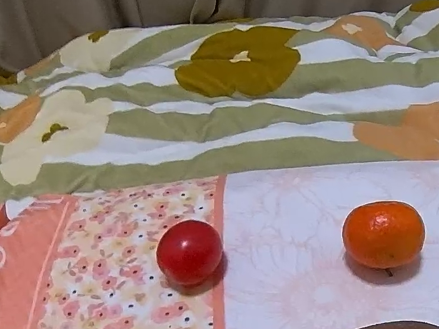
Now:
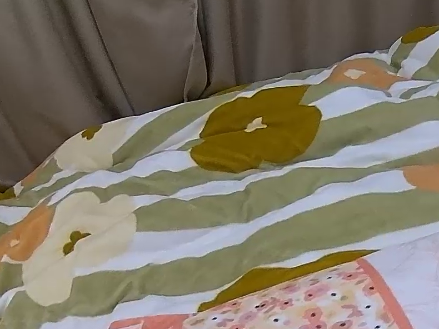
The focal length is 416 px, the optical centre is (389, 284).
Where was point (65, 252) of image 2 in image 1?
[43, 140]
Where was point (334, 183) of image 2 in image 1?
[287, 122]
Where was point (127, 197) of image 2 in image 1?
[109, 100]
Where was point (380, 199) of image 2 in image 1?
[321, 144]
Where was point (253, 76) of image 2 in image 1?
[262, 12]
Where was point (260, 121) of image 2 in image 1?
[246, 54]
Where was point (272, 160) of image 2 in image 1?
[244, 92]
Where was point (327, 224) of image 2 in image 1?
[266, 156]
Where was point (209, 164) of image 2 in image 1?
[188, 84]
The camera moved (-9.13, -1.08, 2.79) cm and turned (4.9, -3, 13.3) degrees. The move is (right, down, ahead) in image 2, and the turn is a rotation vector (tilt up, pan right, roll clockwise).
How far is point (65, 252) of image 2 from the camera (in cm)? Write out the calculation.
Match in image 1: (43, 140)
Lens distortion: too large to triangulate
Depth by eye ≈ 54.3 cm
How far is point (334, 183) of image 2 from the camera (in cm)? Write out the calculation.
Match in image 1: (287, 122)
Lens distortion: too large to triangulate
Depth by eye ≈ 58.9 cm
